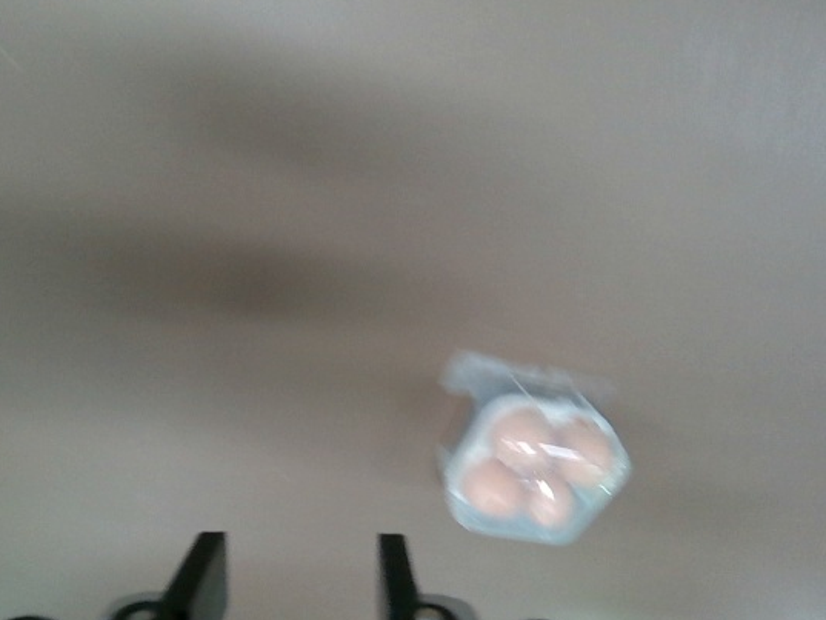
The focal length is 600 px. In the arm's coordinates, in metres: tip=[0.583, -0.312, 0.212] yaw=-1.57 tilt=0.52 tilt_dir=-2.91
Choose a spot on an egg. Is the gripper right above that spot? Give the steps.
Egg: pixel (492, 488)
Where the gripper would land: (268, 239)
Gap right in the image ≈ 0.137 m
Gap up in the image ≈ -0.170 m
Image right, in the arm's axes = (cos(yaw), sin(yaw)) = (cos(-1.57), sin(-1.57)) = (0.001, -1.000)
Image up, in the arm's axes = (-sin(yaw), cos(yaw)) = (1.000, 0.001)
Move = gap right × image right + gap up × image up = 0.137 × (0.001, -1.000) + (-0.170) × (1.000, 0.001) = (-0.170, -0.137) m
Target = tip + move = (0.583, -0.312) + (-0.170, -0.137) = (0.413, -0.449) m
Distance to move = √((-0.170)² + (-0.137)²) = 0.218 m
Lined up (within 0.02 m)? 0.218 ≥ 0.02, so no
